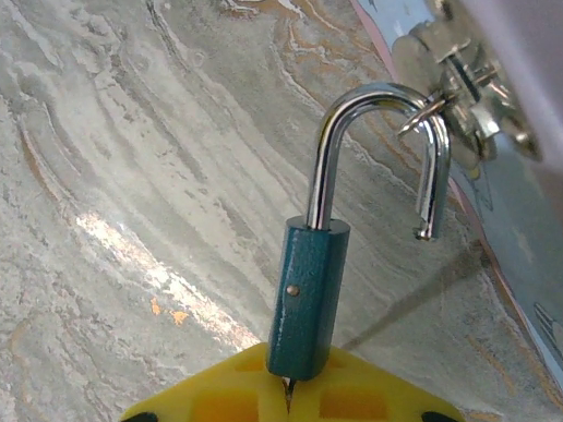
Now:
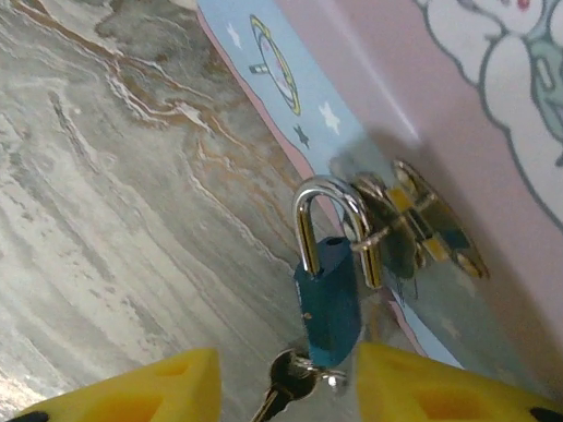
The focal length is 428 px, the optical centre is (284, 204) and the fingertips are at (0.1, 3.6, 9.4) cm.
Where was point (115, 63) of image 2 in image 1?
out of view
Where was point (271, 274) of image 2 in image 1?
[369, 180]
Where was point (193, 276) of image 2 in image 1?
[284, 179]
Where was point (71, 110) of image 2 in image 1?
[162, 6]
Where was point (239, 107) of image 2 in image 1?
out of view
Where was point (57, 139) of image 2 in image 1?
[150, 37]
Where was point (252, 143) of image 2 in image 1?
[352, 27]
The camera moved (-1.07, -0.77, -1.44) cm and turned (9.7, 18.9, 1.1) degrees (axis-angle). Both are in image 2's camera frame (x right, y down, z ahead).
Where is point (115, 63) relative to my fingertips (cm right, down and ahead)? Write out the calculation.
Same point in image 1: out of view, so can't triangulate
Estimated depth ≈ 12.4 cm
Right of the camera = (x − centre x) × depth ÷ focal length = (115 − 284) × 12.4 ÷ 428 = -4.9 cm
Down from the camera = (y − centre y) × depth ÷ focal length = (63 − 204) × 12.4 ÷ 428 = -4.1 cm
Offset = (right, down, depth) − fingertips = (-4.9, -4.1, 12.4) − (0.1, 3.6, 9.4) = (-5.0, -7.7, 3.0) cm
Between the fingers? no
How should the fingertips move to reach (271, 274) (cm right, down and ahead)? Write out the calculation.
Same point in image 1: (369, 180)
Lens distortion: small
With the camera's turn undone = (369, 180) rotated by (-9.7, -18.9, -1.1) degrees = (226, 253)
Parallax in x = 226 − 271 = -45 px
Pixels from centre = 226 − 284 = -58 px
Depth = (focal length × move right − pixels from centre × move ahead) ÷ parallax = (428 × (-1.07) − (-58) × (-1.44)) ÷ (-45) = (-457.96 − 83.52) ÷ (-45) = -541.48 ÷ (-45) = 12.0 cm
Right of the camera = (x − centre x) × depth ÷ focal length = (271 − 284) × 12.0 ÷ 428 = -0.4 cm
Down from the camera = (y − centre y) × depth ÷ focal length = (274 − 204) × 12.0 ÷ 428 = 2.0 cm
Offset = (right, down, depth) − fingertips = (-0.4, 2.0, 12.0) − (0.1, 3.6, 9.4) = (-0.5, -1.6, 2.6) cm
Between the fingers? no
